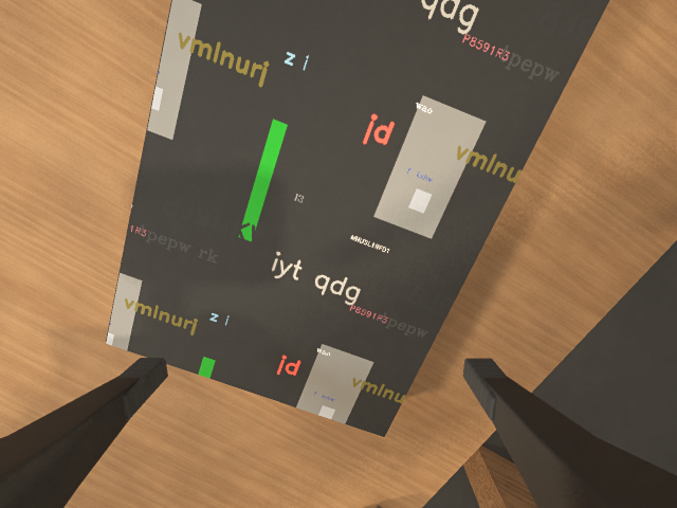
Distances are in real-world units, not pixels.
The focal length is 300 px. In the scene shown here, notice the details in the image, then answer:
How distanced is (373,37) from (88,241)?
0.553ft

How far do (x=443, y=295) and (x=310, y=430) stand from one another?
4.67 inches

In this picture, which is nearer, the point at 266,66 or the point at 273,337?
the point at 266,66

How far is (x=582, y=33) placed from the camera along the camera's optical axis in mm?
111

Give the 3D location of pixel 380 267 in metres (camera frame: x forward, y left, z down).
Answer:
(0.136, -0.019, 0.006)

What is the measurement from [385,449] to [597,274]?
0.153 meters

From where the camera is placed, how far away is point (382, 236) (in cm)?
13.2

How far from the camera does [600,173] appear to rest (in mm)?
141

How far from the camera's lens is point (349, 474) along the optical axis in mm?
191

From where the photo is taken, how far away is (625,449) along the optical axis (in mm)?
1255

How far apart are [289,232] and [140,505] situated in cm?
22.3

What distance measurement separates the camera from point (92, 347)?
174 mm

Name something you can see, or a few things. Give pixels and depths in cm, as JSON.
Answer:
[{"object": "book", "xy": [330, 185], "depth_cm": 12.8}]

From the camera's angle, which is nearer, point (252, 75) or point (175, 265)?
point (252, 75)

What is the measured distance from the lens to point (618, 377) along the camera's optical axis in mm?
1172

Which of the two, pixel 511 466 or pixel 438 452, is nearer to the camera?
pixel 438 452

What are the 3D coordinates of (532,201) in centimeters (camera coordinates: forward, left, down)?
(14.6, -9.3, -2.5)

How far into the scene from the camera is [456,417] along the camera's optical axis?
178mm
